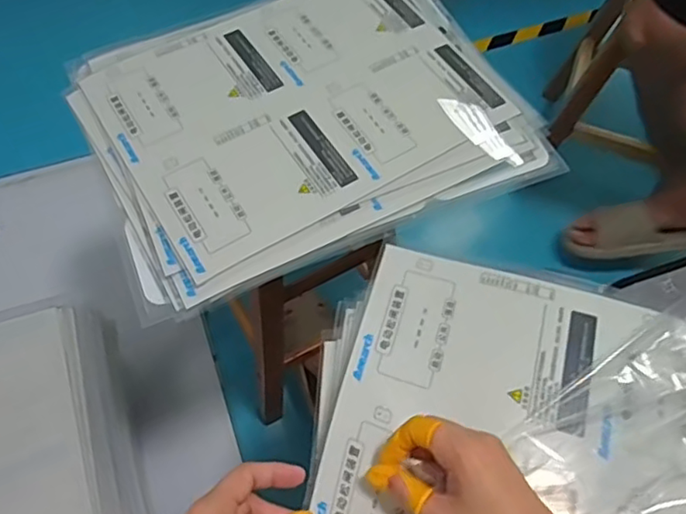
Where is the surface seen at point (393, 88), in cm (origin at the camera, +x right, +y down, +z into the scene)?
(5.2, -17.6, 62.9)

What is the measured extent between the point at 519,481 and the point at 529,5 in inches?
68.01

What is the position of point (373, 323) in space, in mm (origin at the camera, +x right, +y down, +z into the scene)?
(25, 55, 508)

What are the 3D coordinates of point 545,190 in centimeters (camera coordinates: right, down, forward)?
(40.4, -13.5, 122.4)

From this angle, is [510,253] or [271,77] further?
[510,253]

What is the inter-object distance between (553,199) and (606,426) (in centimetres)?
82.7

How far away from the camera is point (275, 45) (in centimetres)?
65.3

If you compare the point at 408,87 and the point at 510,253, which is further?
the point at 510,253

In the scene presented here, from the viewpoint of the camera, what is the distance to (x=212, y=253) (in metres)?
0.533

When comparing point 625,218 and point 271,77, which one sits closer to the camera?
point 271,77

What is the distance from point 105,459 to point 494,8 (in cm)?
161.3

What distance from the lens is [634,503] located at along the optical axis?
43.9 centimetres

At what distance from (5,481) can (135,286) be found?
0.561m

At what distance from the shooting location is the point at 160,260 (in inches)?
20.98

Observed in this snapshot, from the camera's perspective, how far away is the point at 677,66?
80.5 cm

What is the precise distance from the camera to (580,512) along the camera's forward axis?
17.02 inches

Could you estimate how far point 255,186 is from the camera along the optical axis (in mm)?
565

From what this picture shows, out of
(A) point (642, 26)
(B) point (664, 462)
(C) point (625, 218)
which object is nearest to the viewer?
(B) point (664, 462)

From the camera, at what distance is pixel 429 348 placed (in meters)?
0.499

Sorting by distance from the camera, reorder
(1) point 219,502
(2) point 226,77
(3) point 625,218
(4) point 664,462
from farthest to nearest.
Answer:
(3) point 625,218 → (2) point 226,77 → (4) point 664,462 → (1) point 219,502

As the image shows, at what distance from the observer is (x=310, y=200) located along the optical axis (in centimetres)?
56.1

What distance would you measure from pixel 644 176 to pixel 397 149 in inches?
30.43

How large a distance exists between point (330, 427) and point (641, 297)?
430 mm
